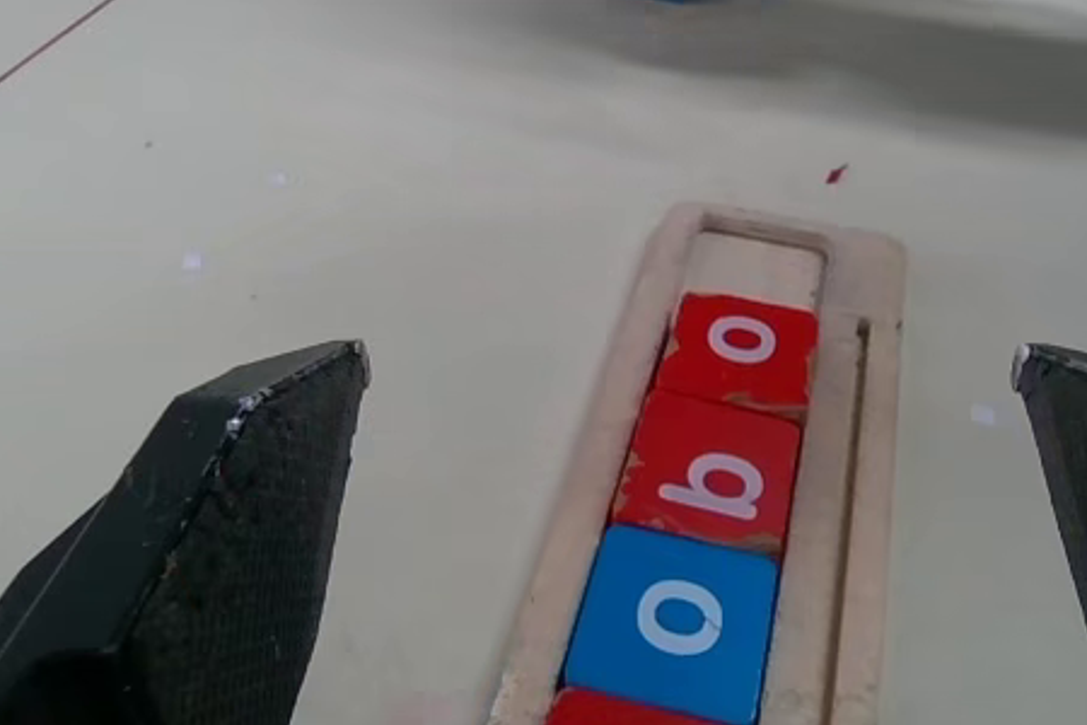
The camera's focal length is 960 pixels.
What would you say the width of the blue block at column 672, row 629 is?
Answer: around 3.1 cm
